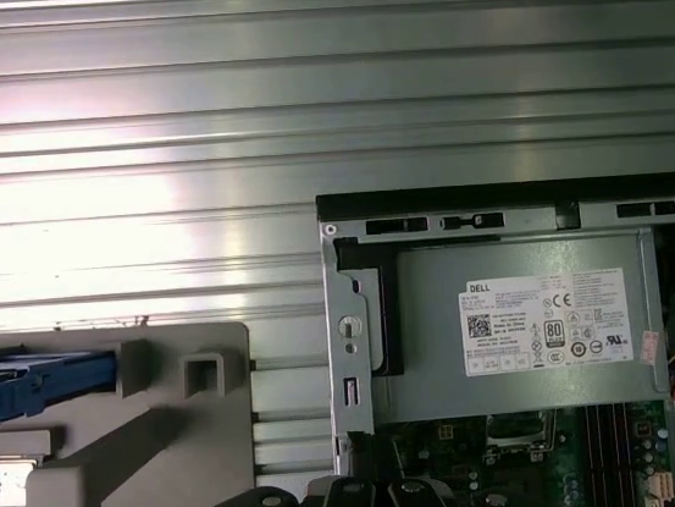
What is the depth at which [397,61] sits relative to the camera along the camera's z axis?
0.394 meters

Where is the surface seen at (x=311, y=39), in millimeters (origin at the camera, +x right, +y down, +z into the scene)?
(-21, -173, 395)

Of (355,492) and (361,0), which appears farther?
(361,0)

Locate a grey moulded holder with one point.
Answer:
[159, 448]

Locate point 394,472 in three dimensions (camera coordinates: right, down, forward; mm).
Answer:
(16, 61, 132)

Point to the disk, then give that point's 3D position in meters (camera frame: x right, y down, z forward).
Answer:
(38, 382), at (-0.151, 0.065, 0.241)

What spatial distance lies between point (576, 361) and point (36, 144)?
0.410 m

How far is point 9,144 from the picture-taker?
0.385 meters

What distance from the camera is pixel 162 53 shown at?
393 millimetres

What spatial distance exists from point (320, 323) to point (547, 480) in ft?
0.669

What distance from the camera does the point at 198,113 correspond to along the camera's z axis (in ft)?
1.275

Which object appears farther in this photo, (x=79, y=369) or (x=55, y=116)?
(x=55, y=116)

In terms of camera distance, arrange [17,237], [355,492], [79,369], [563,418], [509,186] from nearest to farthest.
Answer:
1. [355,492]
2. [509,186]
3. [79,369]
4. [563,418]
5. [17,237]

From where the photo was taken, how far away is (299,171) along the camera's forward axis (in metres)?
0.385

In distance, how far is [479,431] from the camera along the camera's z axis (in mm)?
347

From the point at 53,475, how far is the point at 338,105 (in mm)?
310

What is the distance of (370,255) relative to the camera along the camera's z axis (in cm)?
20.9

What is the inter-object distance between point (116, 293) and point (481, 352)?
286mm

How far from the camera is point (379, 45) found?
0.395 metres
